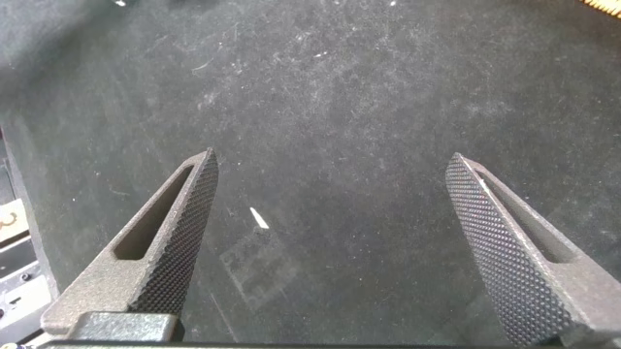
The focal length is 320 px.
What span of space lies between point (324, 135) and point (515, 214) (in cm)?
16.4

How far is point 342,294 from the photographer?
207mm

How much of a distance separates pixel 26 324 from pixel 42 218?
11.2cm

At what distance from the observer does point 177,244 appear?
0.094 m

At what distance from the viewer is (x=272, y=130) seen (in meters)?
0.262

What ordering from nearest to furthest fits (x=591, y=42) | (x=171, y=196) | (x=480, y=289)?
(x=171, y=196) → (x=480, y=289) → (x=591, y=42)

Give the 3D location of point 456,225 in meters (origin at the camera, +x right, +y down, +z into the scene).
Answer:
(0.094, 0.030, 0.198)

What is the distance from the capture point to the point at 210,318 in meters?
0.229

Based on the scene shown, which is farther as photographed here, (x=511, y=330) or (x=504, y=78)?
(x=504, y=78)

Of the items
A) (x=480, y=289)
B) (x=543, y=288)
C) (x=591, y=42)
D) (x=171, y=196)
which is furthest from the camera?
(x=591, y=42)

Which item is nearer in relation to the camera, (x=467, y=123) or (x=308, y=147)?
(x=467, y=123)

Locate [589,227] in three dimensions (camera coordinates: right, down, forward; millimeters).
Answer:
(160, 28, 177)

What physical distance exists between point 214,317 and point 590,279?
219 millimetres

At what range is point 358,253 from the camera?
0.211m

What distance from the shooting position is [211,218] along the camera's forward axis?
255 millimetres

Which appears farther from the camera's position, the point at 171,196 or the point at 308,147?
the point at 308,147

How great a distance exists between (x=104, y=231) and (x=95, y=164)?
0.076m

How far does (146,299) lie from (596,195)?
0.232 meters

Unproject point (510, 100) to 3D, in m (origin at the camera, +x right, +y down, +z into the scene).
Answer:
(0.137, -0.052, 0.211)

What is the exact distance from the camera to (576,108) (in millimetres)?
198

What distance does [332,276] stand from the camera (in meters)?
0.212

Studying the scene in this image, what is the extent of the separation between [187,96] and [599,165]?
322 millimetres

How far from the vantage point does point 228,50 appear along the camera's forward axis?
0.308 metres
